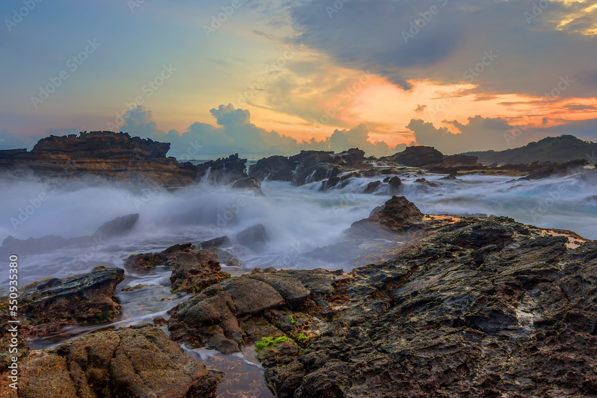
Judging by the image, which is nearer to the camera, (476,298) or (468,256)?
(476,298)

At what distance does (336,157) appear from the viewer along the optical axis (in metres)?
68.9

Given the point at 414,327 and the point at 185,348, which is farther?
the point at 185,348

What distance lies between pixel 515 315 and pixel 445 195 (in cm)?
3123

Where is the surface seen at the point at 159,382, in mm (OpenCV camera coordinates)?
(-2099, 2769, 4246)

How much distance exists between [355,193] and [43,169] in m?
36.3

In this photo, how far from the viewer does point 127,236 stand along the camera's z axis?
17828mm

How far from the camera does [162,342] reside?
5281mm

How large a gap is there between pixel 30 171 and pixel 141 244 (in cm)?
2229

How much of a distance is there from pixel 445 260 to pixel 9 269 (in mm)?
17064

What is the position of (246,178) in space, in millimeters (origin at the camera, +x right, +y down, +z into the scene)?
(-7677, -2983, 41438)

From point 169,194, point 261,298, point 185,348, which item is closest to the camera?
point 185,348

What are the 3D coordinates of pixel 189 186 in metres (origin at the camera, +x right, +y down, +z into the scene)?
(-13.91, -1.60, 36.00)

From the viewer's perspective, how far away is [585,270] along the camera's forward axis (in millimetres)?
5156

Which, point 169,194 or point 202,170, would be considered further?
point 202,170

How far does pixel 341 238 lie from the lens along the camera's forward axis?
1484 centimetres

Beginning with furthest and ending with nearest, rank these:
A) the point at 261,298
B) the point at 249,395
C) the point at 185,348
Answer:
1. the point at 261,298
2. the point at 185,348
3. the point at 249,395

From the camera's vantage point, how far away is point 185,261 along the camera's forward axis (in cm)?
1038

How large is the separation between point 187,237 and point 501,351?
1801 cm

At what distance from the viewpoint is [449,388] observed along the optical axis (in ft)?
11.8

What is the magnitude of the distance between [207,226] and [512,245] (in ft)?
61.7

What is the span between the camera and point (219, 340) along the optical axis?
6004 millimetres

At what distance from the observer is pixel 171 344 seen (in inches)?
210
